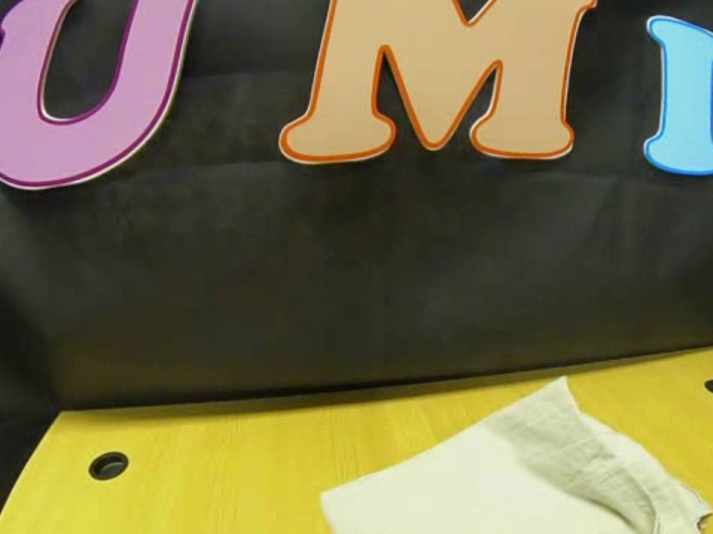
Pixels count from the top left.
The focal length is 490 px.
The camera is separated from the spot at (456, 390) by 0.57 m.
The picture puts the spot at (667, 234) at a depth of 0.51 m.
The spot at (654, 128) lies at roughly 0.46 m from the camera.
The z-distance from the camera to the spot at (652, 189) is 0.49 m.
The distance from the camera to the spot at (634, 400) is 0.49 m.
The camera's distance to the spot at (225, 438) comes out to 0.51 m.
